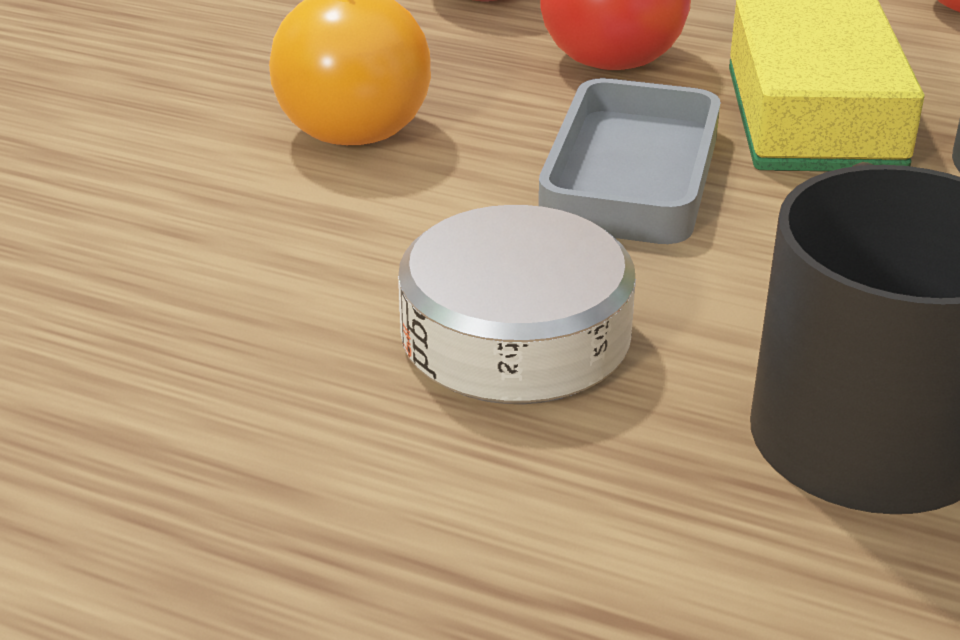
(1) Depth to the can at (516, 303), please. [millimeters]
Solution: Roughly 484 mm.
(2) Is the distance from the camera to the point at (904, 34) smaller than the distance from the camera to the sponge at (822, 85)? Write 1 for yes and 0 for no.
Solution: 0
(3) The mug at (863, 348): less than 700 mm from camera? Write 1 for yes and 0 for no.
Solution: 1
(4) Which lies at the greater depth: the point at (883, 404) or the tray at (633, 158)?
Solution: It would be the tray at (633, 158).
(5) Would the point at (935, 282) be more than 200 mm from the camera in this shot? Write 1 for yes and 0 for no.
Solution: 1
(6) Check whether the point at (715, 253) lies at a greater depth than the point at (879, 293). Write 1 for yes and 0 for no.
Solution: 1
(7) Find the real distance, not the image one, between the sponge at (822, 85) and the can at (516, 303). [millimeters]
Solution: Somewhere around 208 mm.
